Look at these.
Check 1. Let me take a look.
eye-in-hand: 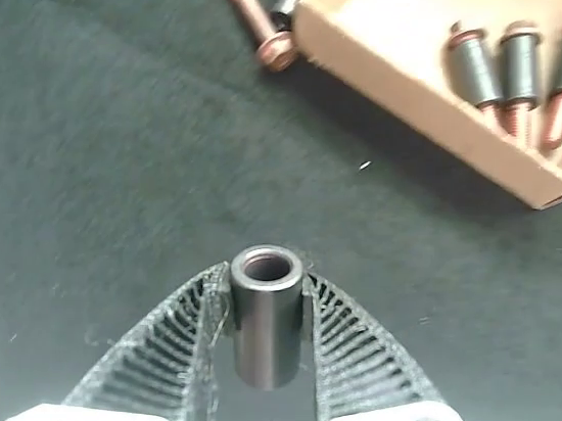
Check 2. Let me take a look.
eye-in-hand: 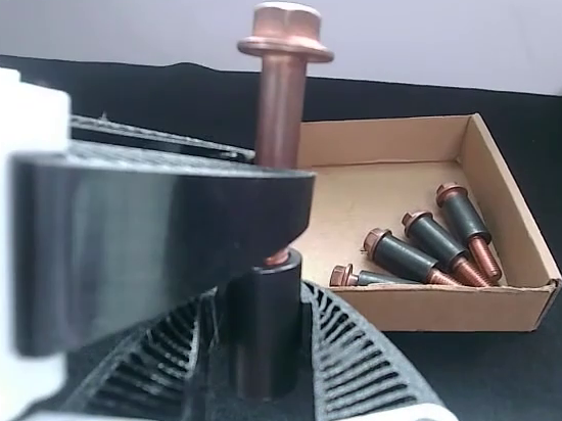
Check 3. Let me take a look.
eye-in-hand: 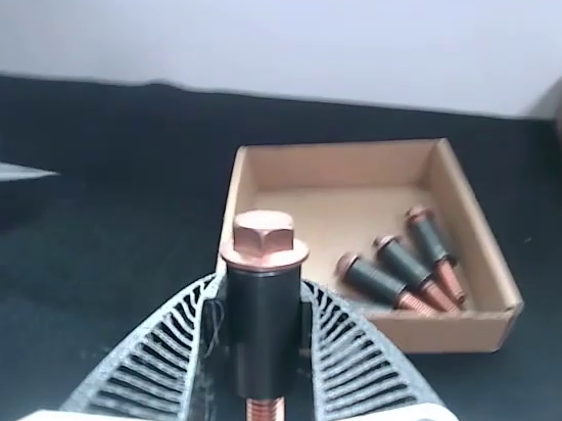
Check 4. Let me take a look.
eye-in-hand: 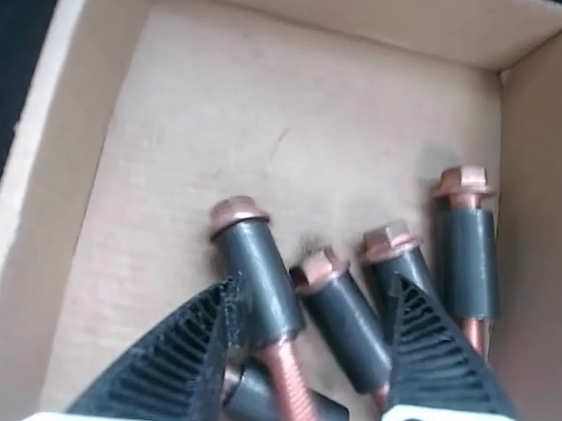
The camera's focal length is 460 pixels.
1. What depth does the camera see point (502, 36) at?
179mm
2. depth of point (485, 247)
165mm
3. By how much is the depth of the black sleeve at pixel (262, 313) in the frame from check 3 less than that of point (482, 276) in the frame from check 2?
158mm
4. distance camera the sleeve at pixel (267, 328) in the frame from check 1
121mm
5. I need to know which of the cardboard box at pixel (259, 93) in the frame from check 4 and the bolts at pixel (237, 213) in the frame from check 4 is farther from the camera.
the cardboard box
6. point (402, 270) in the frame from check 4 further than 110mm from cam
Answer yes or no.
yes
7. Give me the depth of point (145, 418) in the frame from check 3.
82mm
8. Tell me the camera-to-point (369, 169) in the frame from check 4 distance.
184mm
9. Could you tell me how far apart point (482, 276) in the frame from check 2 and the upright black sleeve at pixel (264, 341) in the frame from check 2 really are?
196mm
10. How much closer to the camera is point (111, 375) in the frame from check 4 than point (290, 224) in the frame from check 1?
154mm
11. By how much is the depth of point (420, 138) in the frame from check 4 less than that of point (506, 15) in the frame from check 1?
74mm
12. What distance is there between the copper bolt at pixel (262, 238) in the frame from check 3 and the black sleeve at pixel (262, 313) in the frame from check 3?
19mm
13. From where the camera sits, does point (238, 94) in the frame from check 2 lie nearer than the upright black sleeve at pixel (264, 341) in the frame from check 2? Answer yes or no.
no
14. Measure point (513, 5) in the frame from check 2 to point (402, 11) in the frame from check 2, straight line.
89mm
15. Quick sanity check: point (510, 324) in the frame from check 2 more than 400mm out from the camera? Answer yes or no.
no
